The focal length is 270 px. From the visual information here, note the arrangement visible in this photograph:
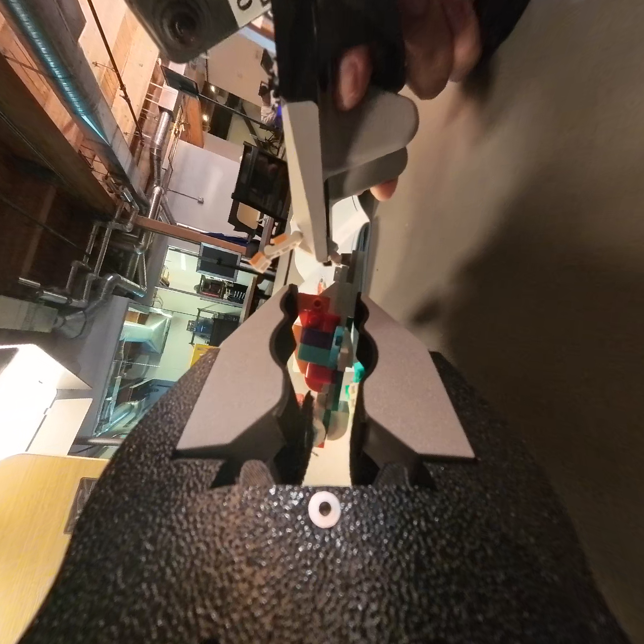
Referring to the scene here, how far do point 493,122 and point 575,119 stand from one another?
43mm

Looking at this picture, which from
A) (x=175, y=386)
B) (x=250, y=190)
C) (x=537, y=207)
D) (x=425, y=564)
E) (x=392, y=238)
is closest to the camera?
(x=425, y=564)

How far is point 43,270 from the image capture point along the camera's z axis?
11.870 feet

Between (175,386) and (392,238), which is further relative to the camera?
(392,238)

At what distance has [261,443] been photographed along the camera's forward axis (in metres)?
0.068

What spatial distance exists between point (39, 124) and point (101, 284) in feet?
7.219

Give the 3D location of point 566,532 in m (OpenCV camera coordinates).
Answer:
(0.045, 0.039, 0.050)

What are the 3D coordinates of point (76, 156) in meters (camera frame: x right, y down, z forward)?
(-2.850, -1.919, 3.138)

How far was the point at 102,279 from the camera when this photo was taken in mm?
4189

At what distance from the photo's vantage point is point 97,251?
4.364 metres

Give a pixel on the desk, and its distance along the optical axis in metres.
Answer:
(522, 244), 0.102 metres

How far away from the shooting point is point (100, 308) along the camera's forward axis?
4256mm

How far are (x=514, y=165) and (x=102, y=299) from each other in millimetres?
5333

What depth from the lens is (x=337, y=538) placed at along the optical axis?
0.046 meters

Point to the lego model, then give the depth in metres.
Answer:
(322, 343), 0.128 metres

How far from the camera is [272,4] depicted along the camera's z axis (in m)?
0.098

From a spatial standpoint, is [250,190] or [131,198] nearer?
[250,190]

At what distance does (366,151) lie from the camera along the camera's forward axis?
12.1cm

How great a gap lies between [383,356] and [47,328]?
4593 millimetres
